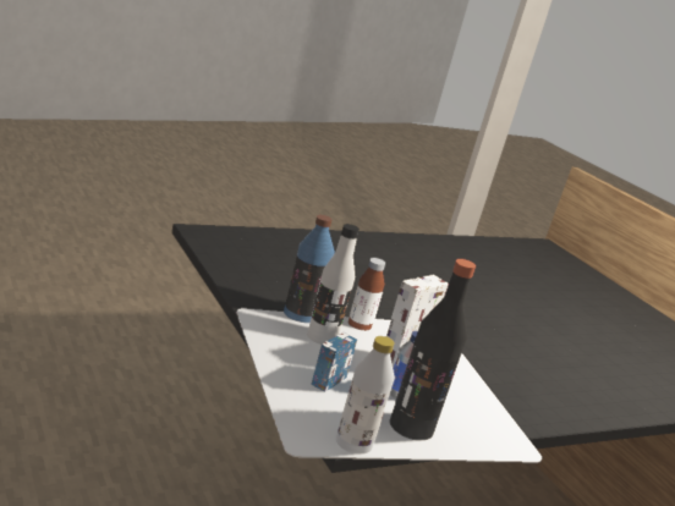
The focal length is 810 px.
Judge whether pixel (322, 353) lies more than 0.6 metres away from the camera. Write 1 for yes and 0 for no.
1
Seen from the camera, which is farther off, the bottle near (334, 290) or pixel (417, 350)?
I'd go with the bottle near (334, 290).
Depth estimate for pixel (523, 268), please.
2.19 metres from the camera.
